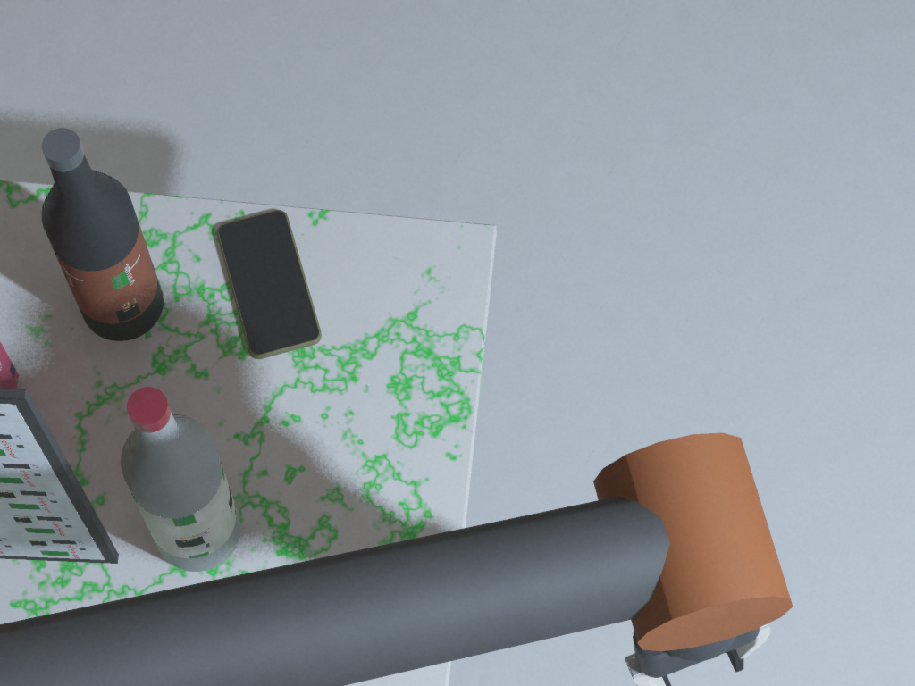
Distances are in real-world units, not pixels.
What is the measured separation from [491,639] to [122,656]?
0.22m

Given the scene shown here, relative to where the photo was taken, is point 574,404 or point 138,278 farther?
point 574,404

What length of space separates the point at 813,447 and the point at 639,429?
0.22 m

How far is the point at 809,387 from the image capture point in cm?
245.0

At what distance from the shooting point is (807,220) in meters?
2.54

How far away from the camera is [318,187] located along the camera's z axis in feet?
8.41

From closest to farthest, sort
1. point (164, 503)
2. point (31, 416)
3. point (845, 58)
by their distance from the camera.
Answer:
point (31, 416) → point (164, 503) → point (845, 58)

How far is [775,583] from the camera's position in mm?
1182

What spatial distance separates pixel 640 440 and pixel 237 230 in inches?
30.86

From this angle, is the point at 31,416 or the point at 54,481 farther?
the point at 54,481

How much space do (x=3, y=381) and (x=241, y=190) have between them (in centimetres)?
89.0

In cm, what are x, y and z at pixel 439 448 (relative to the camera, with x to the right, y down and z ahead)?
(-1.6, 9.5, 173.3)

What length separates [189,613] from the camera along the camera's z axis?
1.09 metres

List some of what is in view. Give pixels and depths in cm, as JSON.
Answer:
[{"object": "phone", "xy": [268, 284], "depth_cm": 178.8}]

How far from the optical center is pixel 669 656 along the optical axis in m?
1.35

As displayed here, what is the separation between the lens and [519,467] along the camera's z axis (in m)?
2.41

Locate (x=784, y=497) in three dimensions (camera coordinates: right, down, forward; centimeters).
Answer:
(40.4, 19.2, 239.2)

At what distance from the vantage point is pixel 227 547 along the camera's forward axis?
1.67m
